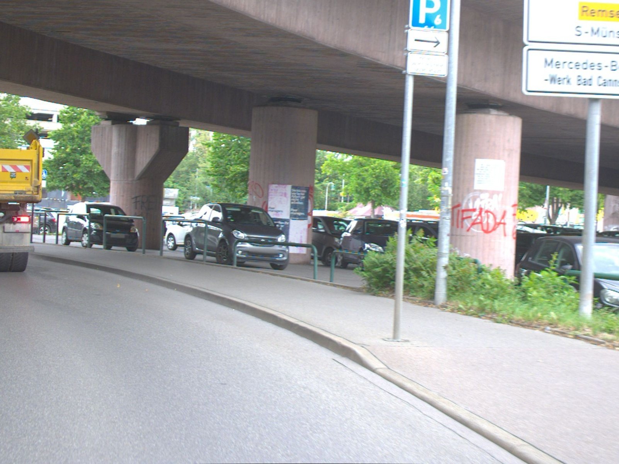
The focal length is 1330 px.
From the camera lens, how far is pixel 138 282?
79.0 feet

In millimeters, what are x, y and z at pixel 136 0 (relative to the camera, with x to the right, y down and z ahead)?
(-3472, -4621, 26566)

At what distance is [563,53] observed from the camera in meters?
18.6

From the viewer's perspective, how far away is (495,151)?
35.0 meters

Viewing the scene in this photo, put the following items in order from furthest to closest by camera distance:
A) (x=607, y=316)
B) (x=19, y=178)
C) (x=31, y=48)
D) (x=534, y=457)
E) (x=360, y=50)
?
(x=31, y=48), (x=360, y=50), (x=19, y=178), (x=607, y=316), (x=534, y=457)

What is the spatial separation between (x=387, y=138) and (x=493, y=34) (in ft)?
73.8

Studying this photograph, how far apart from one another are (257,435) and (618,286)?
1086 centimetres

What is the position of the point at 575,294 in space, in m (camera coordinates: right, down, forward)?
(3.54, 0.83, 17.68)

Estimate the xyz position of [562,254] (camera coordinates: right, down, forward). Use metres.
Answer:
(3.35, 0.30, 17.58)

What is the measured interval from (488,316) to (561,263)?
120 centimetres

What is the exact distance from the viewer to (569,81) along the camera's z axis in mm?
16476

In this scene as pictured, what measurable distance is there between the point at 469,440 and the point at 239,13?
18.9 m

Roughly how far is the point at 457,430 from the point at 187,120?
40.4 metres

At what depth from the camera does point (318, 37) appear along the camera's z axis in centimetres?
2839

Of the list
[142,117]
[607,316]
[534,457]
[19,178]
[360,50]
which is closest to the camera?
[534,457]

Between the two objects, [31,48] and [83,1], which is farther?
[31,48]

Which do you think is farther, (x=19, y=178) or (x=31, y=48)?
(x=31, y=48)

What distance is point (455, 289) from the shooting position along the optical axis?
1949 centimetres

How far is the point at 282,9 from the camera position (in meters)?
27.0

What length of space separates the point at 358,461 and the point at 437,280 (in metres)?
12.4

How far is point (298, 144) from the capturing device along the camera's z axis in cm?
3959

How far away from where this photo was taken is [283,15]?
2708 centimetres

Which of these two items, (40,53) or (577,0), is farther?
(40,53)
